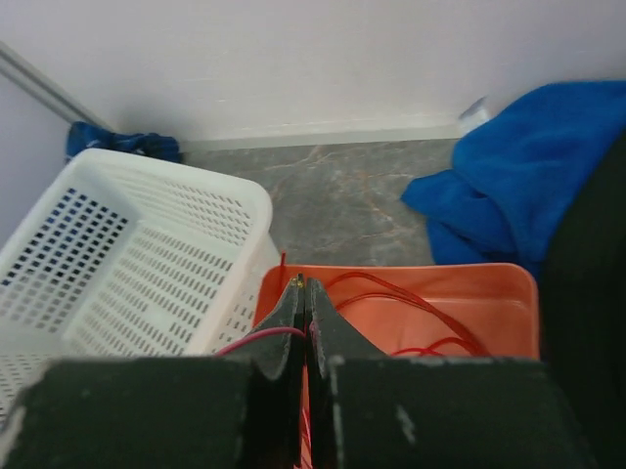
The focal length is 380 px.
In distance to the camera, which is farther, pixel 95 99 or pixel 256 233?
pixel 95 99

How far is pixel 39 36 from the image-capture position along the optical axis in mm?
471

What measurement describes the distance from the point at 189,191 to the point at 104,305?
222mm

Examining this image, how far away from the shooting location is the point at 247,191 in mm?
280

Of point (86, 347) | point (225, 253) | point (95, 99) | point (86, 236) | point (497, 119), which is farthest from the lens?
point (95, 99)

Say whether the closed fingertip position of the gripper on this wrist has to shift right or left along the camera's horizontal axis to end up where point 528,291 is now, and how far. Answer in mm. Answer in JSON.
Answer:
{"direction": "right", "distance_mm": 115}

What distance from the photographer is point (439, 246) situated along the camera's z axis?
0.289 metres

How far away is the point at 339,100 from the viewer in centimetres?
39.5

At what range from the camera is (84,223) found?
47.0cm

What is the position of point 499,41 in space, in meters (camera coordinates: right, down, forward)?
(0.140, -0.144, 0.281)

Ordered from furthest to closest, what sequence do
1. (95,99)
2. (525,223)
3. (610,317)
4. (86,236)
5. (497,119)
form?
(95,99) > (86,236) > (497,119) > (525,223) > (610,317)

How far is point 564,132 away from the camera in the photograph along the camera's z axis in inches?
10.45

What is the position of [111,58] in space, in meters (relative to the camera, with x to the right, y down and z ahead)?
(-0.243, -0.216, 0.461)

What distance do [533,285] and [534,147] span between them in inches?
5.06

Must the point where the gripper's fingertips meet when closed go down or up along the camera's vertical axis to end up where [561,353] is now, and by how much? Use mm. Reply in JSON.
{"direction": "down", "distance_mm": 45}

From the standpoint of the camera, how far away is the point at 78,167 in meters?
0.449

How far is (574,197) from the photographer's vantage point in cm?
23.9

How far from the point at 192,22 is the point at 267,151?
0.154 m

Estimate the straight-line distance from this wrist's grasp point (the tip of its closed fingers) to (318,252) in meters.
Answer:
0.206

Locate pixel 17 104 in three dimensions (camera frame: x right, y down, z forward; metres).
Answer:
(-0.432, -0.193, 0.555)

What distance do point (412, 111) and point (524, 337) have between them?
0.231 m

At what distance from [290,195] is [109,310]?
10.25 inches

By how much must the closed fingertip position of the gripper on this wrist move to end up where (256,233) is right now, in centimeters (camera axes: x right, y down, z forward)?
(-3.4, -2.2, 10.6)

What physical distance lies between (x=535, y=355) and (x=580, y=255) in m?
0.074

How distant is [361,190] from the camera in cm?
36.6

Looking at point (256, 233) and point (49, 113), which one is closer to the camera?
point (256, 233)

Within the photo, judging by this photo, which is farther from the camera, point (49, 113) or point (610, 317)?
point (49, 113)
